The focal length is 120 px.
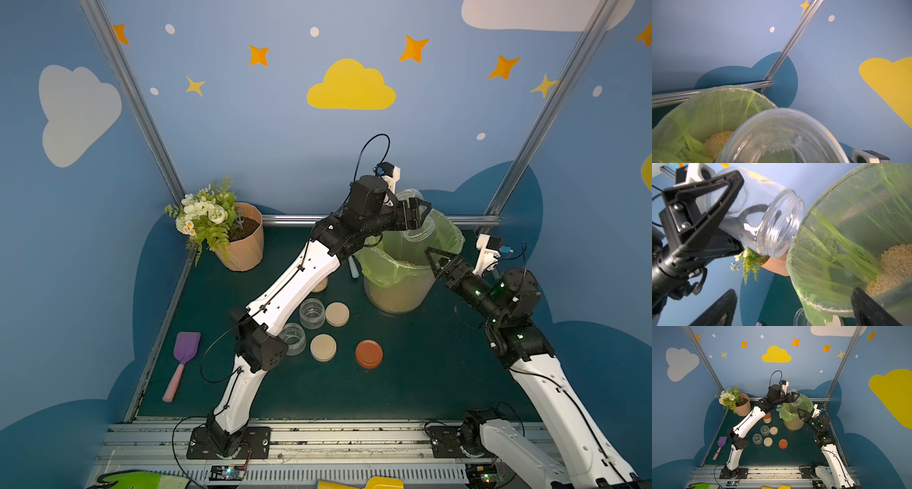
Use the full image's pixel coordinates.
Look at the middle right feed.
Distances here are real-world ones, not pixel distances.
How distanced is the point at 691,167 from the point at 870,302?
0.855 ft

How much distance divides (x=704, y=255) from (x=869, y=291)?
1.334ft

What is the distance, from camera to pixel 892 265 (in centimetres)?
31.3

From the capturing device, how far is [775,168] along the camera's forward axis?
48.5 centimetres

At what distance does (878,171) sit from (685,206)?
0.306 metres

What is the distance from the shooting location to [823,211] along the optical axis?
307mm

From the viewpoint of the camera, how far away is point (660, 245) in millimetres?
196

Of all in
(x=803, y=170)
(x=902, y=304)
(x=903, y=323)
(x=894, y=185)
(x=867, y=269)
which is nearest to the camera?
(x=902, y=304)

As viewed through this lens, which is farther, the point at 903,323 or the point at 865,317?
the point at 903,323

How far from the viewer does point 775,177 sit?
51.7 cm

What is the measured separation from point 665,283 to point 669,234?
0.101 m

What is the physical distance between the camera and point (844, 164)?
1.248 feet

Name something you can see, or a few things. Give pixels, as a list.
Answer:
- tilted jar (768, 220)

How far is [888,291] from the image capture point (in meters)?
0.101

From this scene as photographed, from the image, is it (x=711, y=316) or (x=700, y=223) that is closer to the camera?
(x=711, y=316)

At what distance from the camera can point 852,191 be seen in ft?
0.851

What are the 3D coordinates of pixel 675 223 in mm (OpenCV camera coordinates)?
(-103, -20, 121)

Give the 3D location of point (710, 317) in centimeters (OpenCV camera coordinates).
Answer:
(-4.2, 4.0, 7.9)
